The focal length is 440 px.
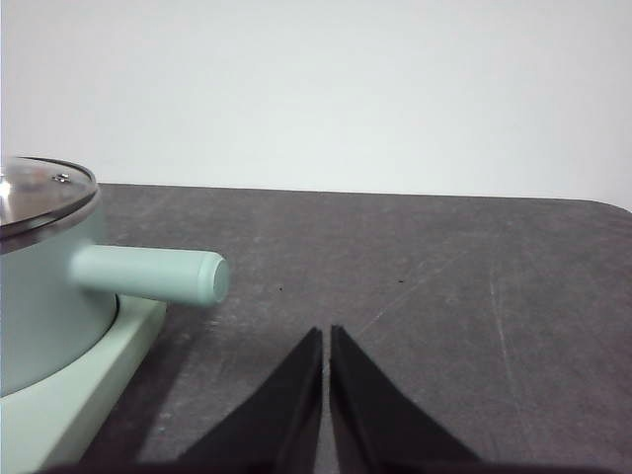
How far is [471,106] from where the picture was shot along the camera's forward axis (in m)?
0.69

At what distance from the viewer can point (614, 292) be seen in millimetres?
467

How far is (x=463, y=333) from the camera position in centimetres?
39.6

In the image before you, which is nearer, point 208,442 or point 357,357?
point 208,442

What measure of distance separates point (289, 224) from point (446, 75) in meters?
0.33

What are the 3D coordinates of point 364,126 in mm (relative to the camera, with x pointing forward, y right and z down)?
(705, 65, -172)

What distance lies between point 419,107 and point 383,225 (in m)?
0.21

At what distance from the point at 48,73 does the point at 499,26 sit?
0.68 meters

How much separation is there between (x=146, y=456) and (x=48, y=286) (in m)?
0.12

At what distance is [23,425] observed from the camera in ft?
0.72

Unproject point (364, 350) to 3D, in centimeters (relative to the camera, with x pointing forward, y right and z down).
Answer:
(37.2, 3.4, 9.6)

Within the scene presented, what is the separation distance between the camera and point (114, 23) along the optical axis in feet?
2.15

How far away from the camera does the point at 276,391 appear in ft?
0.28

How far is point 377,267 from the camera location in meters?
0.51

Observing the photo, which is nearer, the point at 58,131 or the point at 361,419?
the point at 361,419

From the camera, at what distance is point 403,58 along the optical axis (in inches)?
26.05

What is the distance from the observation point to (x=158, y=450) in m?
0.28

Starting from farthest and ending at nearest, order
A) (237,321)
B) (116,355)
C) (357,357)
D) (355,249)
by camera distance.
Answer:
(355,249), (237,321), (116,355), (357,357)

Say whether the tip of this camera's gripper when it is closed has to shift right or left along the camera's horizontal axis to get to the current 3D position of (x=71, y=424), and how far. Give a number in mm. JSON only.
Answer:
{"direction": "left", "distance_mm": 128}

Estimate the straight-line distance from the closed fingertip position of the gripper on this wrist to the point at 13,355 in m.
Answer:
0.20

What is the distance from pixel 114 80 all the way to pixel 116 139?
0.305ft

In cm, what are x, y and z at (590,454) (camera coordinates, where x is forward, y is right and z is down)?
(28.1, 16.8, 13.9)

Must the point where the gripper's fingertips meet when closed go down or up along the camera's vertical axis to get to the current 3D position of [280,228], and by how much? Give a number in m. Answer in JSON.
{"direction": "up", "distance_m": 0.039}

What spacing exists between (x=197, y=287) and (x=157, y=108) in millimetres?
553

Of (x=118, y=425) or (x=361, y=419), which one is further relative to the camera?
(x=118, y=425)

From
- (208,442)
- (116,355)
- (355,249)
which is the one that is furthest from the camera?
(355,249)

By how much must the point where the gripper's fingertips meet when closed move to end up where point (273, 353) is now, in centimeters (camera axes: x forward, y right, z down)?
(24.1, -4.2, 6.6)
